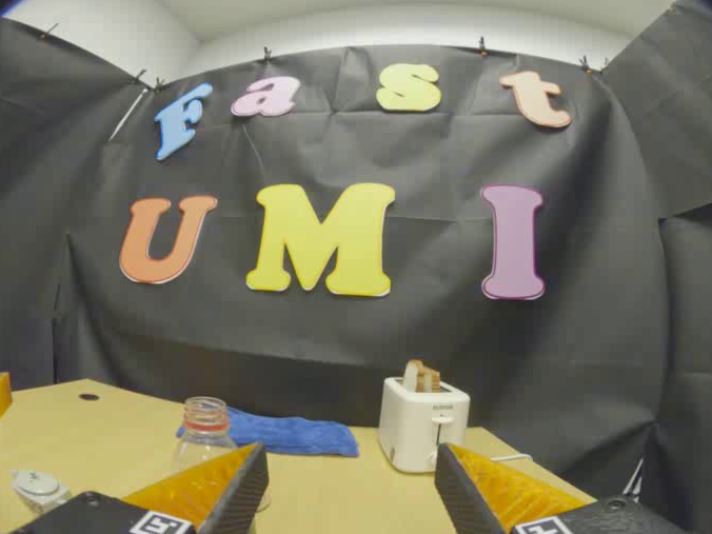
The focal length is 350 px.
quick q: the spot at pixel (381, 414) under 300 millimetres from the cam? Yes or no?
No
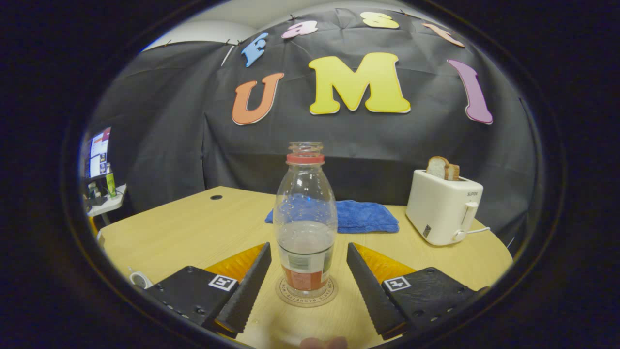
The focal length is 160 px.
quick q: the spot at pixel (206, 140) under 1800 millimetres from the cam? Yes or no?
Yes
